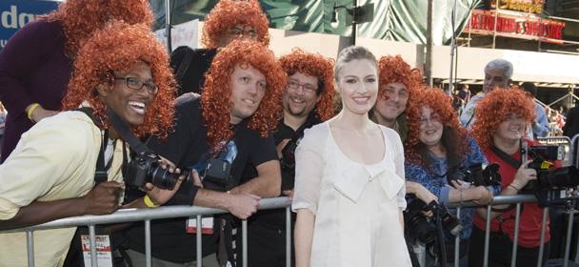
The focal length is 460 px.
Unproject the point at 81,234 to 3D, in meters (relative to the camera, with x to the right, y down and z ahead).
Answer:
(-1.00, 0.48, 2.21)

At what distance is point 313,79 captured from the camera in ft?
10.1

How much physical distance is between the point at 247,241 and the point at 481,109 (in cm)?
208

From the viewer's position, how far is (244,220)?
2447 millimetres

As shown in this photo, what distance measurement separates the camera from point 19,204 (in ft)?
5.82

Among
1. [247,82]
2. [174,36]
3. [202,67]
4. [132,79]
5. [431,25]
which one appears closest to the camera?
[132,79]

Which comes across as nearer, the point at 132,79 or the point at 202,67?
the point at 132,79

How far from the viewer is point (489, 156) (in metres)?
3.39

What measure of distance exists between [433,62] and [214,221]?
13.2 meters

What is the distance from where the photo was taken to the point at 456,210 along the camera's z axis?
9.73 ft

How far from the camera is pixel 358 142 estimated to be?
219 cm

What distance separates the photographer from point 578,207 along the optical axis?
3572mm

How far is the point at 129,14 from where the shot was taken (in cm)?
282

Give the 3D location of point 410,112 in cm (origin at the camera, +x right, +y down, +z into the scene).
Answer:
(84, -14, 319)

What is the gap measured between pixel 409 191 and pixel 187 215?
1304 millimetres

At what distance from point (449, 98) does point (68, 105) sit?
2.49 metres

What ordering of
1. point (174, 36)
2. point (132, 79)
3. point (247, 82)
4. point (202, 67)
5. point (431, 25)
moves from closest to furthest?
point (132, 79), point (247, 82), point (202, 67), point (174, 36), point (431, 25)

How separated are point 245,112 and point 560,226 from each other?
3197mm

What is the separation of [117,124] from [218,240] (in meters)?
0.99

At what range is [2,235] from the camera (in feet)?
6.71

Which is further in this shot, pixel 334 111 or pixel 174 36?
pixel 174 36

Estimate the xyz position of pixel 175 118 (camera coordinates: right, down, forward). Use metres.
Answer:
(-0.60, -0.08, 2.42)

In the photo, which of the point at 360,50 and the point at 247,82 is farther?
the point at 247,82
